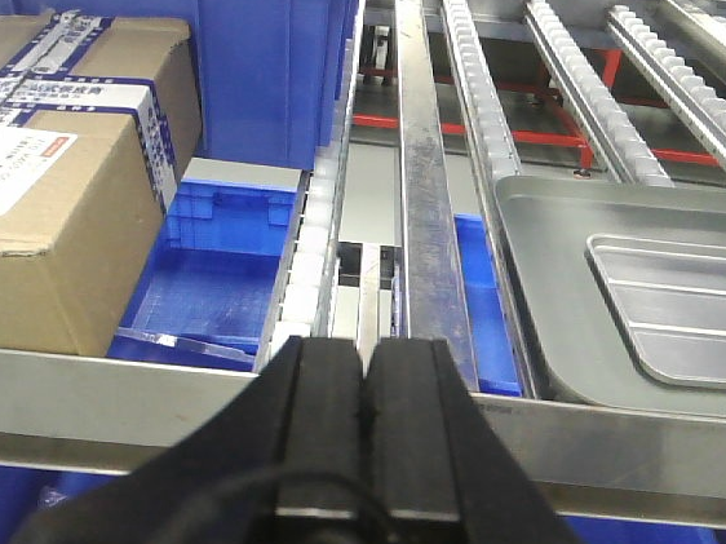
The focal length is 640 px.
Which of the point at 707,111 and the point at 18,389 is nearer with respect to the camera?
the point at 18,389

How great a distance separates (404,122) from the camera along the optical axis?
23.50 inches

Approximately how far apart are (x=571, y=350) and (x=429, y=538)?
0.323 m

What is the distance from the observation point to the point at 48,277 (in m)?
0.293

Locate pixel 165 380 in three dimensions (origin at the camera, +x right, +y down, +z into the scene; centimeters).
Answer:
(-10.3, 5.7, 33.5)

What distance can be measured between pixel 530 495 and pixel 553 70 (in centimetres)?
87.4

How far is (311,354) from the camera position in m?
0.109

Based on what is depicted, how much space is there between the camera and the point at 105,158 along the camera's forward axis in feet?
1.121

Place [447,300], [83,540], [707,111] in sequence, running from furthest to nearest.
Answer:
[707,111] → [447,300] → [83,540]

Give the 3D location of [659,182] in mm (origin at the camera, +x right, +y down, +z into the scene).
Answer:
(278, -84, 603)

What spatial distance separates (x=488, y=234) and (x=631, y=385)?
0.171m

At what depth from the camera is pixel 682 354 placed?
38.8cm

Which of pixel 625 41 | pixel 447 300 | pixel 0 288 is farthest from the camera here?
pixel 625 41

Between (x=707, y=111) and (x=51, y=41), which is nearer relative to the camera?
(x=51, y=41)

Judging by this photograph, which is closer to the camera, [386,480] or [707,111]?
[386,480]

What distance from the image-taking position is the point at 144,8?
452 mm

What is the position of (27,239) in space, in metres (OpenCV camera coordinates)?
(-0.151, -0.015, 0.286)

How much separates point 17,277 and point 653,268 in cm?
40.6

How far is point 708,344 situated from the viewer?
40.1cm

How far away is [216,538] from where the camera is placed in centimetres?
6.4

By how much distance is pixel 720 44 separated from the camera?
95.0 centimetres

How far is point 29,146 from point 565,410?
319 millimetres

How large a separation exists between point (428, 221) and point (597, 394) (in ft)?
0.572
